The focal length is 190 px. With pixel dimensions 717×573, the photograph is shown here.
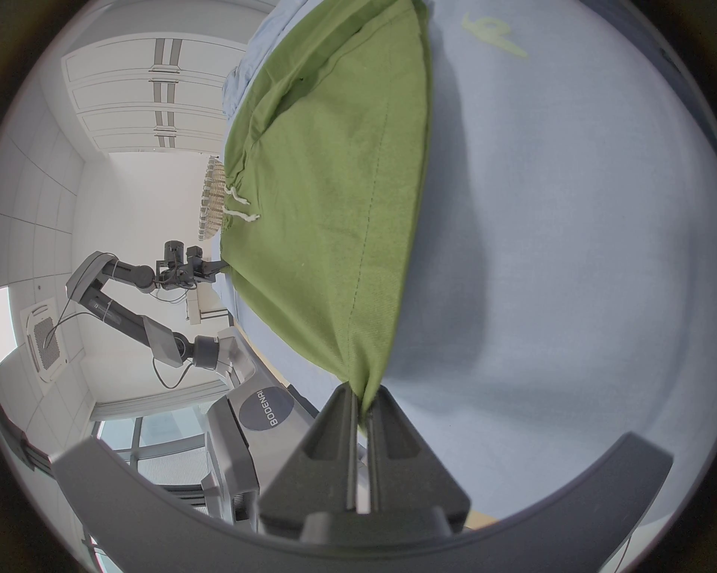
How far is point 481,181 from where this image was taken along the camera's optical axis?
0.06 metres

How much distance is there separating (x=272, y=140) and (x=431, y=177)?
0.689ft

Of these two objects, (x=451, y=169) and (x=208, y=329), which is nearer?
(x=451, y=169)

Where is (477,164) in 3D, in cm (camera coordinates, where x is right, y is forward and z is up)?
(4.8, 6.2, 4.9)

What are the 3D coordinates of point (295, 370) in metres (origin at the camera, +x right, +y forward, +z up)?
(-0.066, 0.189, -0.088)

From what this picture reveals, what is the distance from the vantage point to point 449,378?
82mm

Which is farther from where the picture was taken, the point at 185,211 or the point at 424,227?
the point at 185,211

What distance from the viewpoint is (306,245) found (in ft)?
0.48

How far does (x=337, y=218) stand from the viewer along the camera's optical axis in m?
0.11

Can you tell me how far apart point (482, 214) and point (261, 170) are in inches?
9.60

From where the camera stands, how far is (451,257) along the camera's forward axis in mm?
78

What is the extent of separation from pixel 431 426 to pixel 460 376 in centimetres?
3.9

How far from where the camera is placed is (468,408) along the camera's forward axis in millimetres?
75

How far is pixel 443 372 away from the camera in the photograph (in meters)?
0.08

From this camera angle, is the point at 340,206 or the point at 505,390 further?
the point at 340,206

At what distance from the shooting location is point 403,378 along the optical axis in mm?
101

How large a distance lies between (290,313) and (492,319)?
0.456 feet

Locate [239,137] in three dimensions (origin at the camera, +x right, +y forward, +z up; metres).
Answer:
(-0.218, 0.265, 0.273)

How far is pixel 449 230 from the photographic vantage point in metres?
0.08

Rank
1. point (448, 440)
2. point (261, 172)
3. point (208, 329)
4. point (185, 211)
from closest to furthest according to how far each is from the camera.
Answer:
point (448, 440)
point (261, 172)
point (185, 211)
point (208, 329)

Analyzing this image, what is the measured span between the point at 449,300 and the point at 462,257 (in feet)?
0.06

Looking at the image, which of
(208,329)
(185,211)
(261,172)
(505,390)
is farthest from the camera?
(208,329)

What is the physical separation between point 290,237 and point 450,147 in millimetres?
138
